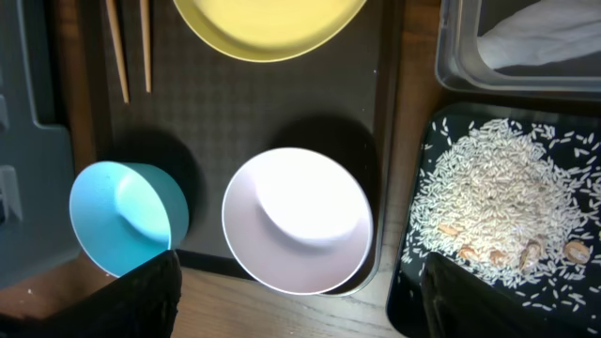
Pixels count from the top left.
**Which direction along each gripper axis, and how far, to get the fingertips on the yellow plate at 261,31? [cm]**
3.2 cm left, 6.9 cm up, 21.2 cm forward

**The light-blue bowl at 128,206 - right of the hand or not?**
no

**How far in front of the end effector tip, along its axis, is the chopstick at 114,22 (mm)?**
255 mm

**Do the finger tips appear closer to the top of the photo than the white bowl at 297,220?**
no

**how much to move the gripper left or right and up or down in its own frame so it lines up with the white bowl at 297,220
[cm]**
0.2 cm left, 9.0 cm down

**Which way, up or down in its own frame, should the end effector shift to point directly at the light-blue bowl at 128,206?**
down

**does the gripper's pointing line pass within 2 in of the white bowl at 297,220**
no

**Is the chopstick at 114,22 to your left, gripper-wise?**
yes

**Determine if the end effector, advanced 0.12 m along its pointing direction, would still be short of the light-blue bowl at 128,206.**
yes

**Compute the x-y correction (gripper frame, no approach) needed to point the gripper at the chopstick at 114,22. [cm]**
18.2 cm left, 7.8 cm up

